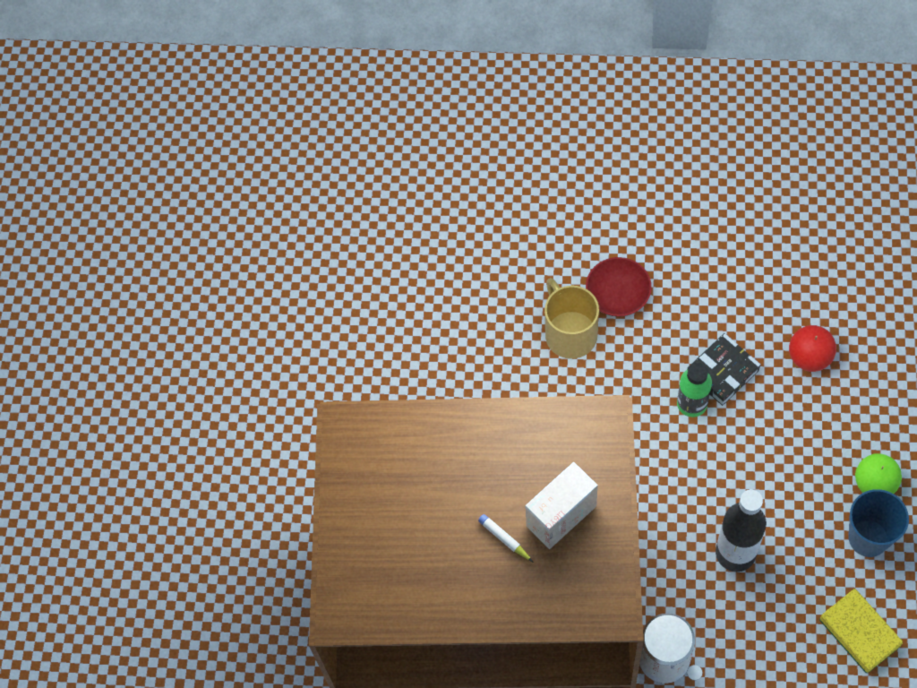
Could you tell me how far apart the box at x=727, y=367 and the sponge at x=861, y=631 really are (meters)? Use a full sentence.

The box at x=727, y=367 and the sponge at x=861, y=631 are 0.45 meters apart.

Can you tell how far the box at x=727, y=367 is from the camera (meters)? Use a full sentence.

The distance from the camera to the box at x=727, y=367 is 2.68 meters.

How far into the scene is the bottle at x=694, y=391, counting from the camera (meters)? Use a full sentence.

Seen from the camera, the bottle at x=694, y=391 lies at a depth of 2.60 meters.

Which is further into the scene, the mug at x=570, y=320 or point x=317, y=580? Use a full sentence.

Comparing how far the mug at x=570, y=320 and point x=317, y=580 are from the camera, the farther is the mug at x=570, y=320.

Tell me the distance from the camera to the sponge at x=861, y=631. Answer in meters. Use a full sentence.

Seen from the camera, the sponge at x=861, y=631 lies at a depth of 2.50 meters.

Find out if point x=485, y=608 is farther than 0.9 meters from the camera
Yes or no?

Yes

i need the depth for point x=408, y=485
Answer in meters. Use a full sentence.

The range from the camera to point x=408, y=485 is 2.18 meters.

